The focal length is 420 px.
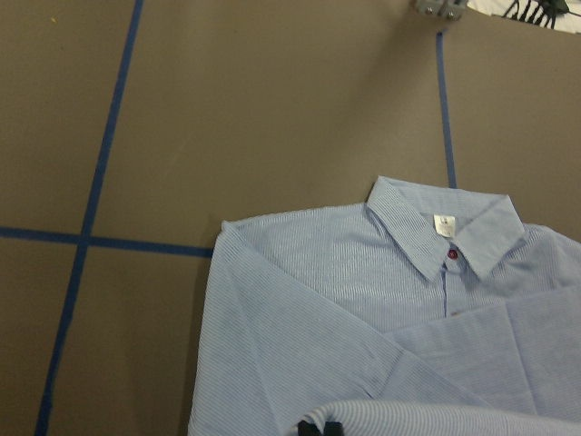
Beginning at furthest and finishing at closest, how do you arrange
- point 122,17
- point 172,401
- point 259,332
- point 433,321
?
point 122,17, point 433,321, point 259,332, point 172,401

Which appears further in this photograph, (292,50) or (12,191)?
(292,50)

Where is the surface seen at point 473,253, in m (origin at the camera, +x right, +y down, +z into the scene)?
(0.202, 0.037, 0.469)

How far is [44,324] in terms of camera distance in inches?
14.93

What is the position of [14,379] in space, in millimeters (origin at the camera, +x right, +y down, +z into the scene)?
(-238, 136, 360)

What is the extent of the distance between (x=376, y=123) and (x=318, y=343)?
0.895 ft

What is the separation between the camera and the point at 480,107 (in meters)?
0.559

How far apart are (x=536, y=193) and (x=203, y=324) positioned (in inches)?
17.03

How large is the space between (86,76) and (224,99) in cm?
15.4

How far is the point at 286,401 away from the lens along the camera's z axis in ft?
1.289

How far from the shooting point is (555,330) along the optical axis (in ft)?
1.488

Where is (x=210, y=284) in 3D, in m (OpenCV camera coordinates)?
(-0.079, 0.063, 0.412)

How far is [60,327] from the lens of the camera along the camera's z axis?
15.00 inches

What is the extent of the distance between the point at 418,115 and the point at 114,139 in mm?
363

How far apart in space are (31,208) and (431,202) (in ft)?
1.397

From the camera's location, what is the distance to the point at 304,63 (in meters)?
0.532

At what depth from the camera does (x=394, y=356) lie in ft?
1.384

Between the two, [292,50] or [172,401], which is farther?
[292,50]

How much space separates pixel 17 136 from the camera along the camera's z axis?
1.422 feet

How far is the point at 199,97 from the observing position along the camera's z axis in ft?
1.598

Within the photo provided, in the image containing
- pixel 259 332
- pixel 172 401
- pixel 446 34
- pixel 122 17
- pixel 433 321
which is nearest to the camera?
pixel 172 401

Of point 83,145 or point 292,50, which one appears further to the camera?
point 292,50

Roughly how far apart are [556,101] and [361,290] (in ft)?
1.346
